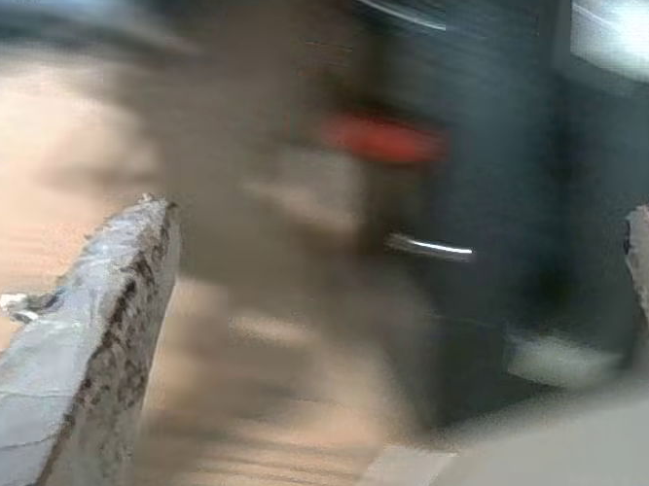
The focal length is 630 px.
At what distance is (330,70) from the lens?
381 millimetres

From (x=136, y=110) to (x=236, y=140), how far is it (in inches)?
2.37

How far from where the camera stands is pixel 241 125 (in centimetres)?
37.9

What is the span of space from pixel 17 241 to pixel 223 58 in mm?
156

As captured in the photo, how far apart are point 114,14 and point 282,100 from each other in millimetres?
102

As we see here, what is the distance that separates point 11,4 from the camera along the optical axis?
30.9 centimetres

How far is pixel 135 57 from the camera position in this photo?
339mm

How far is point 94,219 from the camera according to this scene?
37.4 centimetres

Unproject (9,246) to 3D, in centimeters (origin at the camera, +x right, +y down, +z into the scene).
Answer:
(-17.8, 0.2, 36.3)

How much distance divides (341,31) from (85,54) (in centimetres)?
14.1

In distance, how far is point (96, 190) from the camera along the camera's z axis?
36.5 centimetres

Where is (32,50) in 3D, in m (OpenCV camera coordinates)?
(-0.145, -0.096, 0.320)

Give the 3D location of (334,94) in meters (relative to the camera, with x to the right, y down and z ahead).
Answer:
(0.006, -0.091, 0.389)

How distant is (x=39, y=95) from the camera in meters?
0.331

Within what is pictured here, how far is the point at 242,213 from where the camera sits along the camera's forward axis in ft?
1.339

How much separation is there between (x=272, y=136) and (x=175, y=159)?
0.197ft

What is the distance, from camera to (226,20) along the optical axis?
1.136ft
